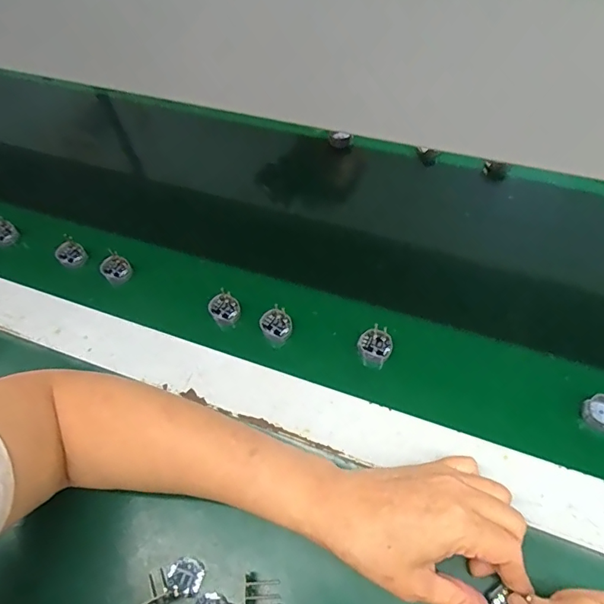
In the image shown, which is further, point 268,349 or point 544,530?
point 268,349

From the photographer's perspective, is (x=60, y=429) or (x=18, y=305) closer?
(x=60, y=429)

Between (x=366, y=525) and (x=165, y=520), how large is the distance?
0.500ft

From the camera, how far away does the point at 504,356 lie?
39.8 centimetres

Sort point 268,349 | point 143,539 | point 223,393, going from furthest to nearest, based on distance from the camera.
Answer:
1. point 268,349
2. point 223,393
3. point 143,539

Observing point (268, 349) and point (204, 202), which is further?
point (204, 202)

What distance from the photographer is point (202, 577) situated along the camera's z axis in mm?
324

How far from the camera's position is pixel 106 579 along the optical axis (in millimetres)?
325

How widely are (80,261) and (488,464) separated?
43.4 centimetres

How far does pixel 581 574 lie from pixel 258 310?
315 mm

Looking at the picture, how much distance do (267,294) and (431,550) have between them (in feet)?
0.86

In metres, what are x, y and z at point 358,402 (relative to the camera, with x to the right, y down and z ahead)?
(0.046, 0.082, 0.381)

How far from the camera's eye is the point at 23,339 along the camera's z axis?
440mm

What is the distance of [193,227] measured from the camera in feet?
3.41

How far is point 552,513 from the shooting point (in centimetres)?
32.2

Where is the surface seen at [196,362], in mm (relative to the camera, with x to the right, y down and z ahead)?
(-92, 53, 413)

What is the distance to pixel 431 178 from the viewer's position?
1.10 m

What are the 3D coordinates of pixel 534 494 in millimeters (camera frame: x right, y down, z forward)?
(166, 137, 330)

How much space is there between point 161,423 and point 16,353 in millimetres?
207

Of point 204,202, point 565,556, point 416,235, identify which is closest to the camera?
point 565,556

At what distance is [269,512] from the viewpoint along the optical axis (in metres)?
0.30

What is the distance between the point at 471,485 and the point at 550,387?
13.3 cm

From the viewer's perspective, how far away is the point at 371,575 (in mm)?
274
